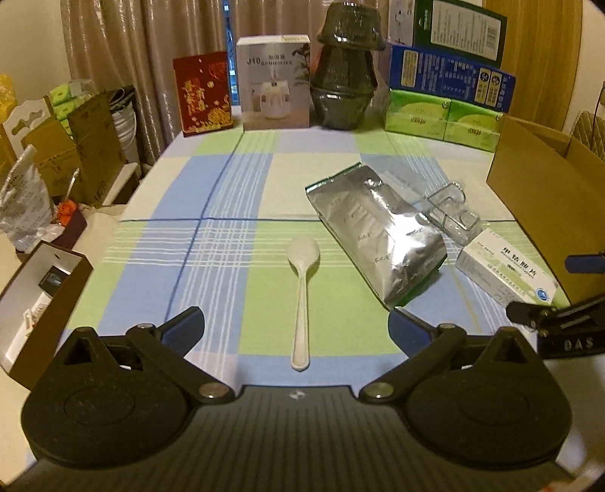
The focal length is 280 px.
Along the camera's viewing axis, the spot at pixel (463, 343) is 0.08 m out.
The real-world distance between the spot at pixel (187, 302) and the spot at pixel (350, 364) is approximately 0.16 m.
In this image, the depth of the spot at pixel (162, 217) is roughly 0.34 m.
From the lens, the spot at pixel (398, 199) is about 0.27 m away.
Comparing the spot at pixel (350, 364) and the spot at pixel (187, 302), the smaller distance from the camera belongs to the spot at pixel (350, 364).
